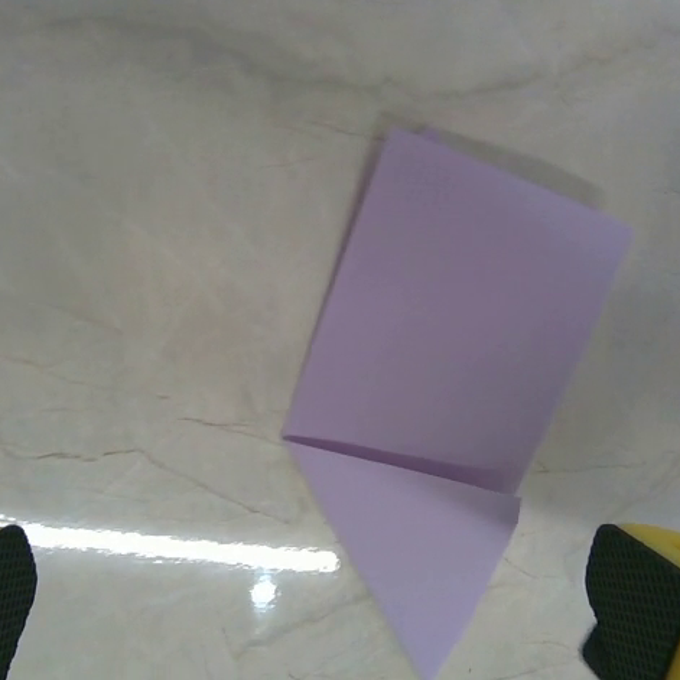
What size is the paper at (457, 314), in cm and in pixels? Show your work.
Actual size ≈ 15.3 cm
Edge pixels: (356, 565), (513, 177)
Apparent size = sqrt((513 - 356)^2 + (565 - 177)^2) = 419 px
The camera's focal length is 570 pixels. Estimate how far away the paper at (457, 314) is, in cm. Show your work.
Distance = focal length * actual size / apparent size = 570 * 15.3 / 419 = 20.8 cm
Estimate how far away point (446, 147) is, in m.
0.190
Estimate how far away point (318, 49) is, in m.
0.167
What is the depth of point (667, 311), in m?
0.247
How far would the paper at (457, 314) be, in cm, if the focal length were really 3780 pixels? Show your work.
Distance = focal length * actual size / apparent size = 3780 * 15.3 / 419 = 138.0 cm
